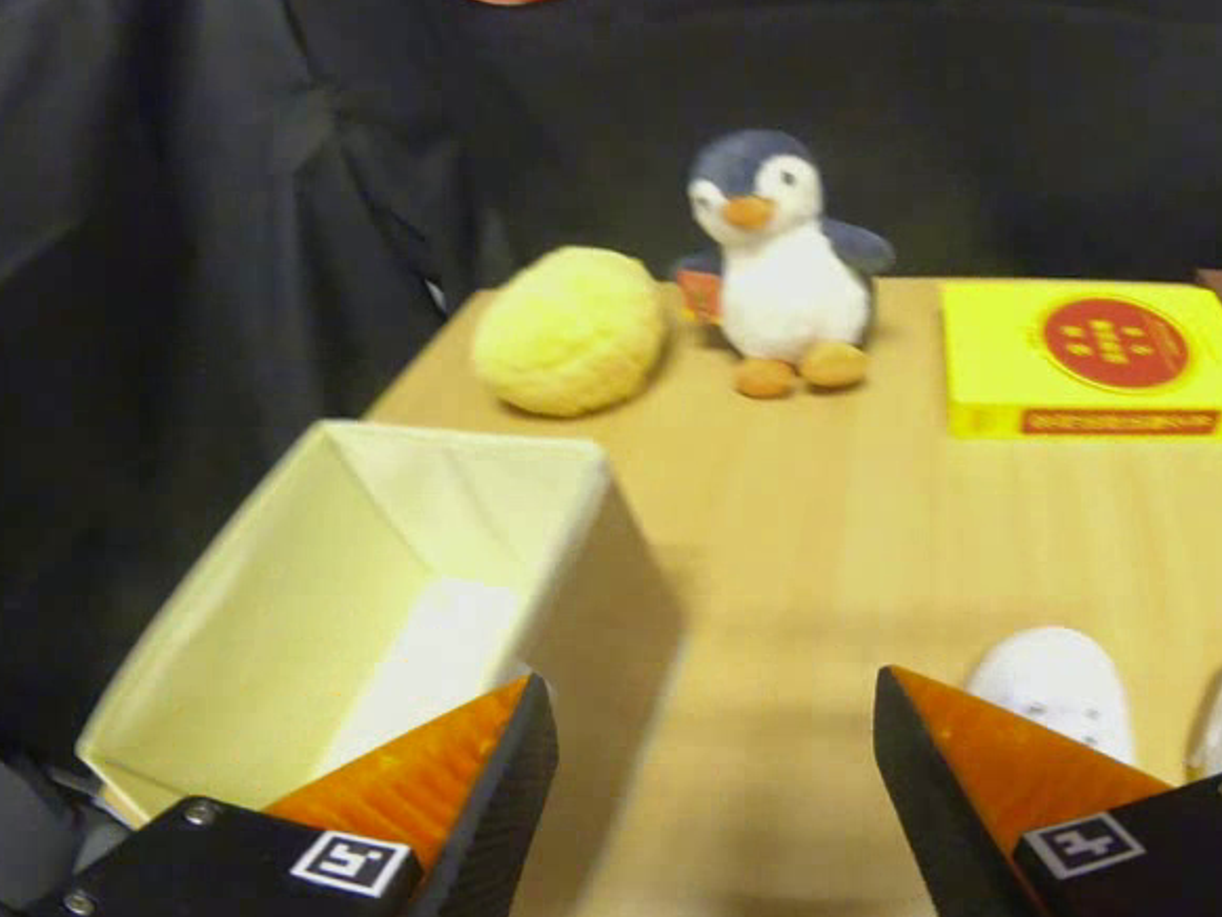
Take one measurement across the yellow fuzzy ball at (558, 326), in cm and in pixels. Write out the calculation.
Real size ≈ 14.1 cm
Edge pixels: (493, 300), (655, 365)
Apparent size = √((655 − 493)² + (365 − 300)²) = 175 px
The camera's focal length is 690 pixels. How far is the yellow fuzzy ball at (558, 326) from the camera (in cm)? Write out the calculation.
Depth = focal length × real size / apparent size = 690 × 14.1 / 175 = 55.6 cm
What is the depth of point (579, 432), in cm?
55.1
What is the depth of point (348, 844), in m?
0.07
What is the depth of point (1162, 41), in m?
0.44
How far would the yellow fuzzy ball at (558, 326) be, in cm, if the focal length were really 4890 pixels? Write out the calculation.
Depth = focal length × real size / apparent size = 4890 × 14.1 / 175 = 394.0 cm
